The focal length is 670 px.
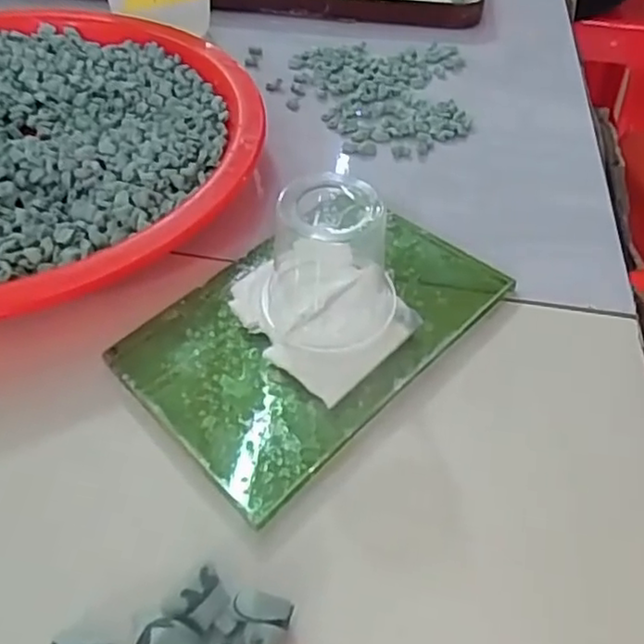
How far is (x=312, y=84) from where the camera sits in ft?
0.94

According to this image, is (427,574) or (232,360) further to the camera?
(232,360)

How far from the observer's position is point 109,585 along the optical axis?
0.494ft

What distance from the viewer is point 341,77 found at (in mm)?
290

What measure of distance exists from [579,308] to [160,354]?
124 mm

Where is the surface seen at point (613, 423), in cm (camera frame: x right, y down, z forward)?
(7.7, 2.6, 17.7)

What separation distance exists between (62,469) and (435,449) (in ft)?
0.29

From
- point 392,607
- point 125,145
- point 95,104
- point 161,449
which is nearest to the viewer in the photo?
point 392,607

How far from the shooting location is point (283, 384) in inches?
6.97

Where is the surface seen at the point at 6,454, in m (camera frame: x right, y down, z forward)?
(-0.075, 0.031, 0.169)

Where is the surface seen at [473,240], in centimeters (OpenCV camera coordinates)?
(5.2, -2.8, 22.4)

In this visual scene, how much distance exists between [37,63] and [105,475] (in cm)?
18.4

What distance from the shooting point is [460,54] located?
1.017ft

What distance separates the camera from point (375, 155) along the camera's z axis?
25.4 cm

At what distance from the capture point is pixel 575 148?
25.9 centimetres

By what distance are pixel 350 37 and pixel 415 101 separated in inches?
2.61

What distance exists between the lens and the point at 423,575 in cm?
15.2

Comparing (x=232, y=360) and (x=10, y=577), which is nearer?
(x=10, y=577)

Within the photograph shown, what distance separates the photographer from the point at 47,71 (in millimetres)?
266

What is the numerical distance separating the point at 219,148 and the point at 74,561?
13.6 centimetres

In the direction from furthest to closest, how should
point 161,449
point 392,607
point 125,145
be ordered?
1. point 125,145
2. point 161,449
3. point 392,607

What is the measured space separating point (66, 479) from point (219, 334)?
51 mm

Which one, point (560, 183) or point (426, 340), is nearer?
point (426, 340)
